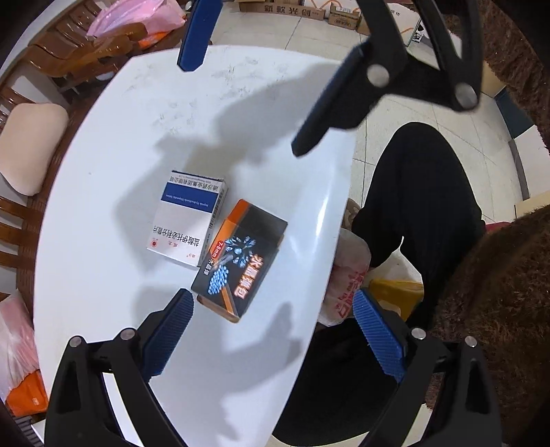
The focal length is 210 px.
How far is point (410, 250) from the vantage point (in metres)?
0.399

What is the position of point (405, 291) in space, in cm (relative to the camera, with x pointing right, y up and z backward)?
(38.4, -17.3, -50.6)

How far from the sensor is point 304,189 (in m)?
0.210

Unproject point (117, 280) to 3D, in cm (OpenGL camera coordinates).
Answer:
(-18.2, -5.7, -19.4)

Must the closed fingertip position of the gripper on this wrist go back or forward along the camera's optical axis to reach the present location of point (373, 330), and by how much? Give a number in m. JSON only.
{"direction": "back", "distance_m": 0.048}

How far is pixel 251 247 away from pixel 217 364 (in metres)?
0.129

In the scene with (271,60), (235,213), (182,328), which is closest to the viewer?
(182,328)

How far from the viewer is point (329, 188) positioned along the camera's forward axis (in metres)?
0.212

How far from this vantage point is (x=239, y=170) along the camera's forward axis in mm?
214

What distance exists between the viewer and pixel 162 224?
0.603ft

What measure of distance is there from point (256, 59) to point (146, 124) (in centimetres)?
19.2

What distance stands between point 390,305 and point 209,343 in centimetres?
57.0

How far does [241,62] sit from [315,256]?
30.2 cm

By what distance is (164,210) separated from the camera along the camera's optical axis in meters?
0.186

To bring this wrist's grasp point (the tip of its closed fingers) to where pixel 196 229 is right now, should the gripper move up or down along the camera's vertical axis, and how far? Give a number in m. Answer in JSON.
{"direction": "up", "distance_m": 0.037}

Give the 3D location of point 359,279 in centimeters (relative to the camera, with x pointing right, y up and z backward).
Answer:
(21.6, -11.9, -48.8)

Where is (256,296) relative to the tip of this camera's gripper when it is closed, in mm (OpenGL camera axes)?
(-15, -26, -62)

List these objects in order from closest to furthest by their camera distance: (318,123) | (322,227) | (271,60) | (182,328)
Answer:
(318,123) → (182,328) → (322,227) → (271,60)

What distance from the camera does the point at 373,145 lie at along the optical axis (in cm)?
80.6

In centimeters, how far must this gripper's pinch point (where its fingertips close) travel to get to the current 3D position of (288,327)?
8.3

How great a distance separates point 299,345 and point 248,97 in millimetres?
294

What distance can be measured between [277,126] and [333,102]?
18.1cm

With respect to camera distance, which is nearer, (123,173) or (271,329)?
(271,329)

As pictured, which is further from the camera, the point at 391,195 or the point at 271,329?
the point at 391,195

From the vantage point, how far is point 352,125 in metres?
0.066

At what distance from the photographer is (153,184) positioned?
0.213 metres
